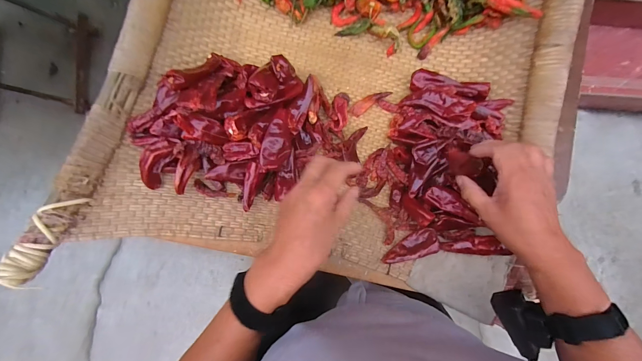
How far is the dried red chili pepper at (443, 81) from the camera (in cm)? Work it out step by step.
Edges: (410, 79), (489, 90)
Actual size ≈ 12.3 cm
Size in the image = √((489 - 410)² + (90 - 79)²) = 80 px
Focal length ≈ 270 px
Distance from the camera = focal length × actual size / size in the image = 270 × 12.3 / 80 = 41.5 cm
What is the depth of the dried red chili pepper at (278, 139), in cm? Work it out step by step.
Edges: (285, 108), (270, 170)
Actual size ≈ 8.8 cm
Size in the image = √((285 - 270)² + (170 - 108)²) = 64 px
Distance from the camera = focal length × actual size / size in the image = 270 × 8.8 / 64 = 37.1 cm
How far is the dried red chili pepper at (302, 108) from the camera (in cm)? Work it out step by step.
Edges: (312, 75), (291, 131)
Actual size ≈ 8.9 cm
Size in the image = √((312 - 291)² + (131 - 75)²) = 60 px
Distance from the camera = focal length × actual size / size in the image = 270 × 8.9 / 60 = 40.0 cm
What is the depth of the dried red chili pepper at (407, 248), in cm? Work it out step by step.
Edges: (381, 259), (439, 241)
Actual size ≈ 8.4 cm
Size in the image = √((439 - 381)² + (259 - 241)²) = 61 px
Distance from the camera = focal length × actual size / size in the image = 270 × 8.4 / 61 = 37.2 cm
